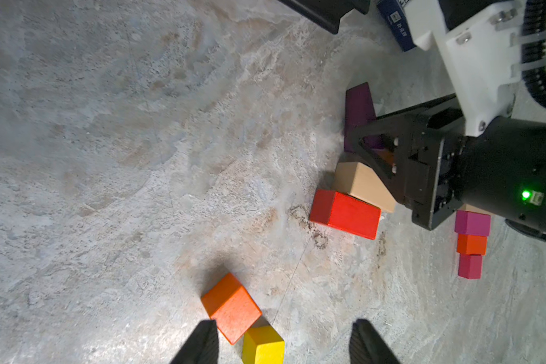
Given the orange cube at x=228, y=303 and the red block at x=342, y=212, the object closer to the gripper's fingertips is the orange cube.
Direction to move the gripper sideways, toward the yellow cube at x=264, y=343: left.
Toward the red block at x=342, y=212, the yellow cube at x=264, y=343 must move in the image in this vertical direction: up.
